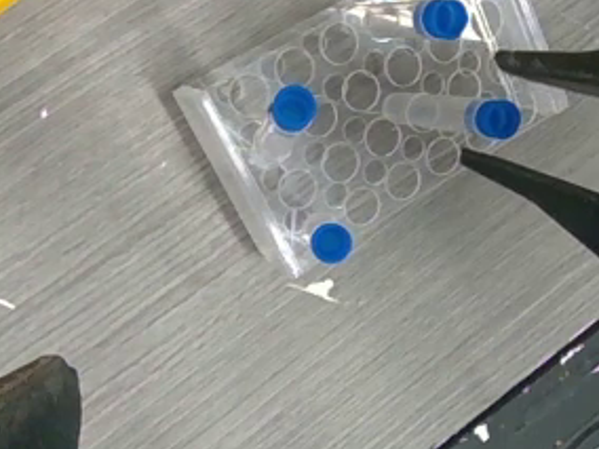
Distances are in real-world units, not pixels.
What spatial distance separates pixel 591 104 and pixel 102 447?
257 mm

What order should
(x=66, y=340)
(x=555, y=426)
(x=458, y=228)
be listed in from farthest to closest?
(x=555, y=426) > (x=458, y=228) > (x=66, y=340)

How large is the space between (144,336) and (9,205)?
7.0 centimetres

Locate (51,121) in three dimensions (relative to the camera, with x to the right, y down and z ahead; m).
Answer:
(-0.086, -0.036, 0.328)

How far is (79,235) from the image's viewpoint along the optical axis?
1.111 feet

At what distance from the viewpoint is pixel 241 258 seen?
36.2cm

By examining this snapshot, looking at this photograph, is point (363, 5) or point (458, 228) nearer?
point (363, 5)

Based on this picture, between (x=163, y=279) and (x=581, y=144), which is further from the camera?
(x=581, y=144)

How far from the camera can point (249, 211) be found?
35.4 cm

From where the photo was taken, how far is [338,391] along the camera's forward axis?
1.273ft

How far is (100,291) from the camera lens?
34.6 cm

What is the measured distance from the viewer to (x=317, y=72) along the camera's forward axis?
35.3 centimetres

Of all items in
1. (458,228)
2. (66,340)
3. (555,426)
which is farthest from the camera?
(555,426)

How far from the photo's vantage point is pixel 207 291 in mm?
360

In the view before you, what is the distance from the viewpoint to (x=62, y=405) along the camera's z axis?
0.14 m

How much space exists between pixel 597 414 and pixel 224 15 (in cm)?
26.5

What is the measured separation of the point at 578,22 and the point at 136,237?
8.33 inches

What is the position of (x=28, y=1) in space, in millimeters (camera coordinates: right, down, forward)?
(-91, -75, 319)

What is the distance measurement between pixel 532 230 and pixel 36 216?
0.21 meters

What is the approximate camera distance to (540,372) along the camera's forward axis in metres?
0.42

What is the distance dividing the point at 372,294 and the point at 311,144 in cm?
7.1

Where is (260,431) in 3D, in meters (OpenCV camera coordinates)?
(-0.016, 0.086, 0.379)
